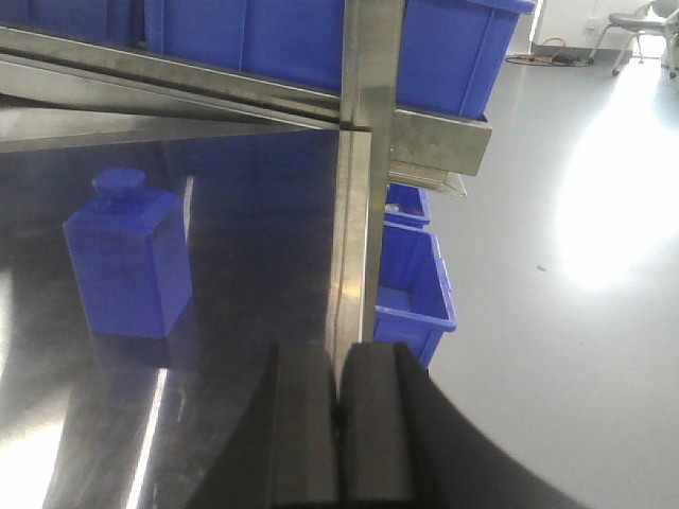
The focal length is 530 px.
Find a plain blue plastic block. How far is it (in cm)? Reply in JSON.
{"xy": [125, 241], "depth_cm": 27.2}
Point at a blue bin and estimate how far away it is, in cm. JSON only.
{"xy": [420, 276], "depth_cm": 130.1}
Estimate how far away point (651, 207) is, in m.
2.503
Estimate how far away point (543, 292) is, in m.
1.774
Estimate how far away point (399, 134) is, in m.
0.698
